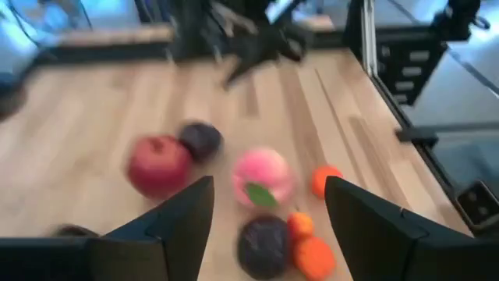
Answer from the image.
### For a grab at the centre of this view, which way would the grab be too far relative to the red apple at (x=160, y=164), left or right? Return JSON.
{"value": "right"}

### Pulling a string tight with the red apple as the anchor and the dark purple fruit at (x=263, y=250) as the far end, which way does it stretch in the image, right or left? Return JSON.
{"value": "right"}

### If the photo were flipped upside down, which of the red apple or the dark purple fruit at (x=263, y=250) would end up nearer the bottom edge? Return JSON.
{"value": "the red apple"}

